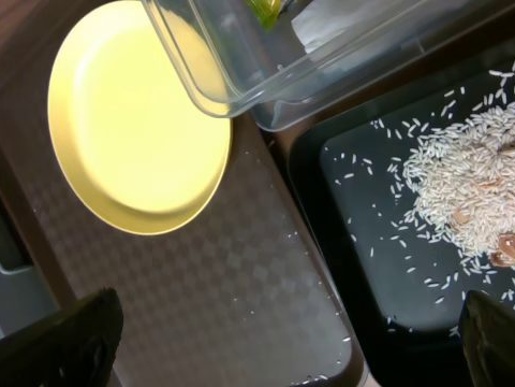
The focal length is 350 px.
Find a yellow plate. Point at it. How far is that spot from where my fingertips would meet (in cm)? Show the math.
Where the fingertips would meet: at (285, 320), depth ≈ 9.5 cm
Yellow plate: at (143, 148), depth ≈ 30.4 cm
Forward = object depth - fingertip depth = 30.4 - 9.5 = 20.9 cm
Right of the fingertips ≈ -12.5 cm
Down from the fingertips ≈ -7.3 cm
Total distance = √(forward² + right² + down²) = √(20.9² + (-12.5)² + (-7.3)²) = 25.4 cm
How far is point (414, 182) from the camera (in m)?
0.231
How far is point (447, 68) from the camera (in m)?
0.212
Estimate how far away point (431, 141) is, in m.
0.223
